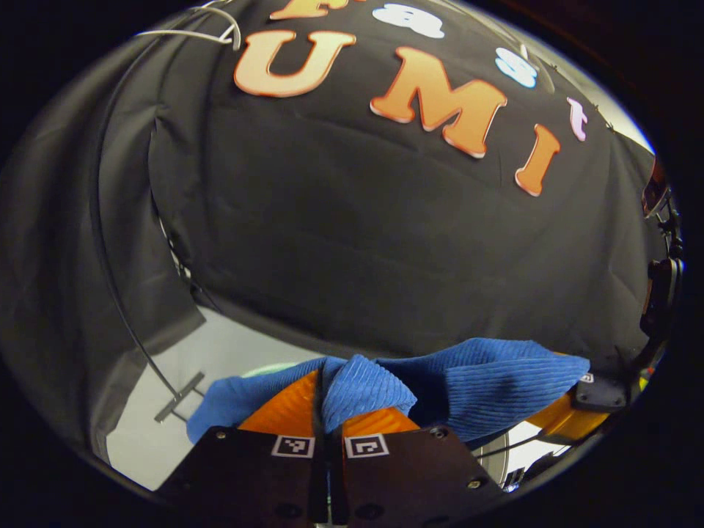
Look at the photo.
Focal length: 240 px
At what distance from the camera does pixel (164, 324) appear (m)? 0.586 m
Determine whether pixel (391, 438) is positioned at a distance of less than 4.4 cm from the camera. nope
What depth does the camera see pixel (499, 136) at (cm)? 49.6 cm
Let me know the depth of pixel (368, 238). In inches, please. 27.2 in
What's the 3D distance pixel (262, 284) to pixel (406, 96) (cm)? 79.3 cm
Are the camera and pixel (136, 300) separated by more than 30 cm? yep
